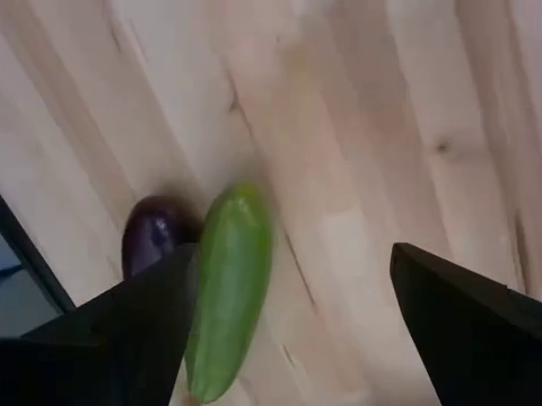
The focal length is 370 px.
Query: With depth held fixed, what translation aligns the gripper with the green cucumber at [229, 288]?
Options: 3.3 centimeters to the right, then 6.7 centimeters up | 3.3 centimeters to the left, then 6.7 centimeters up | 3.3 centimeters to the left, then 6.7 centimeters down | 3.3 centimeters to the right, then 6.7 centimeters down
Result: 3.3 centimeters to the left, then 6.7 centimeters down
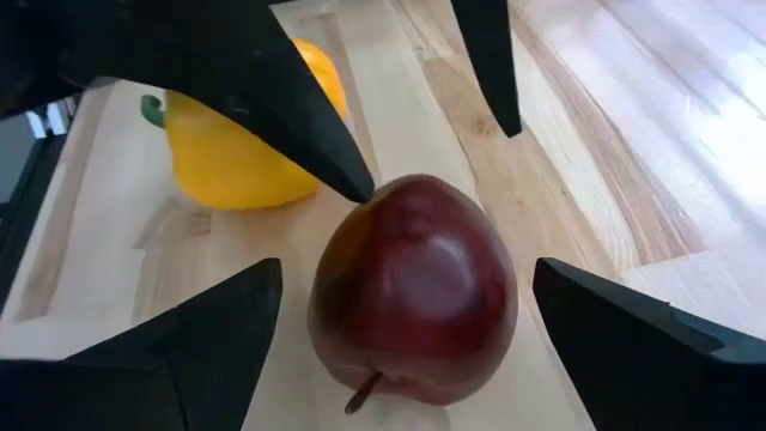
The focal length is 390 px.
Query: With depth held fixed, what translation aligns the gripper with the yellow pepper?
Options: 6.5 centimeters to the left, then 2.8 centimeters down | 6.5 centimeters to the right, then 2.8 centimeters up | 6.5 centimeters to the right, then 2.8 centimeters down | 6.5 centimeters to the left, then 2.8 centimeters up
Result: 6.5 centimeters to the left, then 2.8 centimeters up
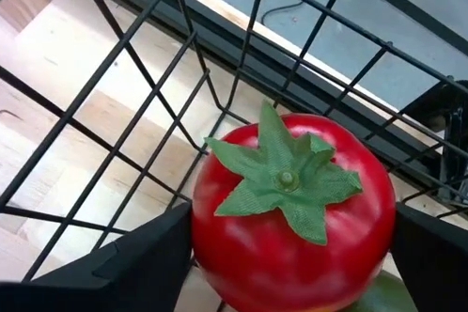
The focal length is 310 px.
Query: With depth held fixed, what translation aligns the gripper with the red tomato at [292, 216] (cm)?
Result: 0.4 centimeters to the left, then 1.8 centimeters up
